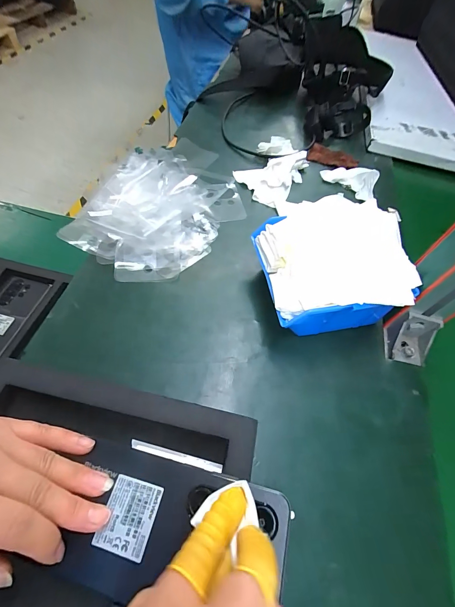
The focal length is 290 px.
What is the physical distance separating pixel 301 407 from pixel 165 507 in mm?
140

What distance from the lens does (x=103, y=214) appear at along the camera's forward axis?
1.177 ft

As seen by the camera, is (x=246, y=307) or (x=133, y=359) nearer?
(x=133, y=359)

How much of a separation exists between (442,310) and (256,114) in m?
0.51

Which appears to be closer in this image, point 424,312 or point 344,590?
point 344,590

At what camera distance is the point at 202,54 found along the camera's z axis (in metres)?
1.04

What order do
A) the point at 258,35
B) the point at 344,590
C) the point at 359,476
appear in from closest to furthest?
the point at 344,590 < the point at 359,476 < the point at 258,35

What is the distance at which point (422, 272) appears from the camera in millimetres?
277

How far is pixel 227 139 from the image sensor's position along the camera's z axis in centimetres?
53.1

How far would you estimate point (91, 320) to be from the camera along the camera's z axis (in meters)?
0.30

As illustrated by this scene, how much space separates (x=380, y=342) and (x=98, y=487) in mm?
294

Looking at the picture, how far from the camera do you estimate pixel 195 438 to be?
0.773 feet

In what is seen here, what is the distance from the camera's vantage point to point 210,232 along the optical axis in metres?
0.38

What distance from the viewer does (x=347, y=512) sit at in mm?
229

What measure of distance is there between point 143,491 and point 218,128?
1.893ft

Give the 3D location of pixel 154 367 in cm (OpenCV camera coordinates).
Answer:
(-7.2, 6.2, 28.0)

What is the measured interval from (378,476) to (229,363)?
15.9cm

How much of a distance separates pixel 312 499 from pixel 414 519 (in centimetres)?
7.8

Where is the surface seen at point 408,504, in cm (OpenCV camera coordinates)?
(14.6, 16.2, 23.2)

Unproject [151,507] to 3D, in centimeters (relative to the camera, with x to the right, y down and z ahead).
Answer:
(-5.1, 13.7, 19.2)

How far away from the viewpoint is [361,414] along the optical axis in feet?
0.89

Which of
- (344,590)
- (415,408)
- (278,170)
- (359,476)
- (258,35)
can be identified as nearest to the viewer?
(344,590)
